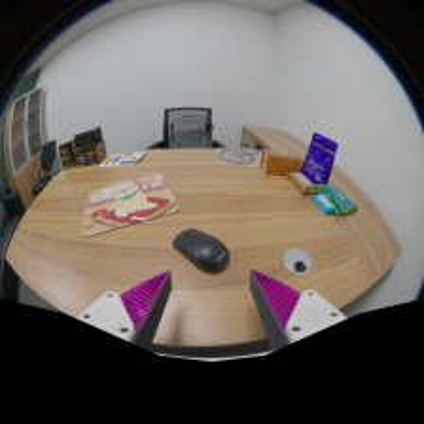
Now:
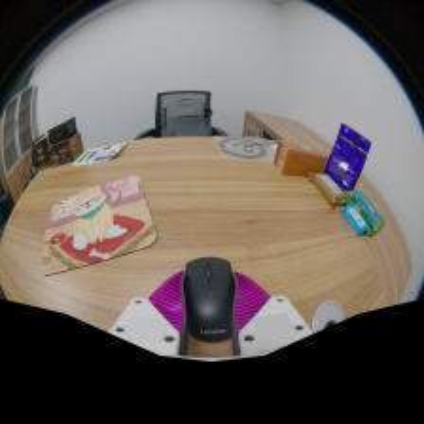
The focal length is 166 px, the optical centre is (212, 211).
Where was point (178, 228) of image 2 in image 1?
[193, 203]
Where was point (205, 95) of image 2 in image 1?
[207, 112]
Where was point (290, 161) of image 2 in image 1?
[270, 164]
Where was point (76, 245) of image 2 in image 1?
[118, 214]
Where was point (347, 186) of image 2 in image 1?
[319, 181]
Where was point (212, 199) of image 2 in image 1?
[214, 188]
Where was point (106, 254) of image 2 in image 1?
[144, 218]
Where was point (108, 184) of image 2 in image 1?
[138, 179]
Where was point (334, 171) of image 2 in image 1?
[308, 170]
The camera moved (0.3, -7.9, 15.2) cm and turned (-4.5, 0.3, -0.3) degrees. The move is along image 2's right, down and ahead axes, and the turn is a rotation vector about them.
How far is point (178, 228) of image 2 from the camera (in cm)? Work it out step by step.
In image 1: (193, 203)
Lens distortion: small
With the camera's turn undone = (193, 203) rotated by (4.5, -0.3, 0.3) degrees = (192, 190)
Shift in y = 190 - 228 = -38 px
Pixels from centre = 190 - 211 = -21 px
Depth = (focal length * move down - pixels from centre * move ahead) / shift = (166 * (-7.9) - (-21) * 15.2) / (-38) = (-1311.4 - (-319.2)) / (-38) = -992.2 / (-38) = 26.1 cm
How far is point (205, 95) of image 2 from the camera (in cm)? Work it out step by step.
In image 1: (207, 112)
Lens distortion: too large to triangulate
Estimated depth ~ 104.2 cm
